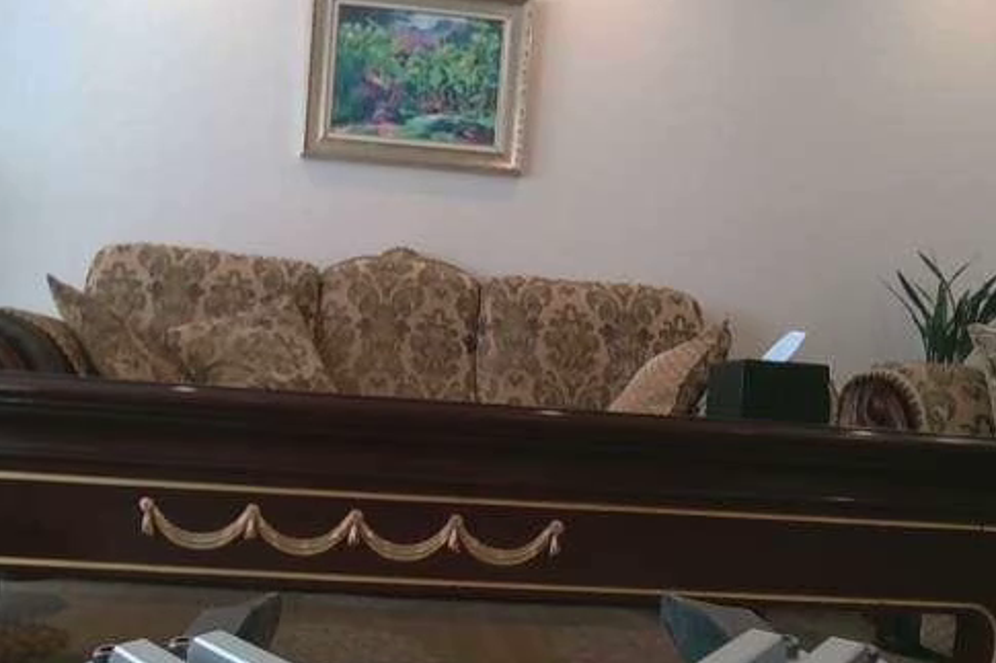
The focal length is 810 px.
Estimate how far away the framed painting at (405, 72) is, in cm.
293.2
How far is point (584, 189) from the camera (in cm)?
298.2
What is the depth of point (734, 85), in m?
3.009
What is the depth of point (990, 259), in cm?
309.7
